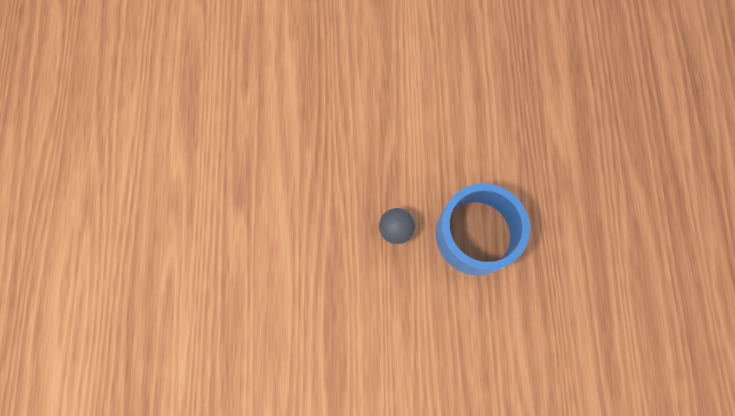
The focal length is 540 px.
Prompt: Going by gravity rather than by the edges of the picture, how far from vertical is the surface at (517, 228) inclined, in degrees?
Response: 1°

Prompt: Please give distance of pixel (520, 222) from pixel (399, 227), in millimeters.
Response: 128 mm

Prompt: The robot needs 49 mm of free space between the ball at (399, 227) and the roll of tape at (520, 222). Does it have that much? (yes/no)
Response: no

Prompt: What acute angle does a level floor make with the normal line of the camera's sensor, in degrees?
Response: 76°

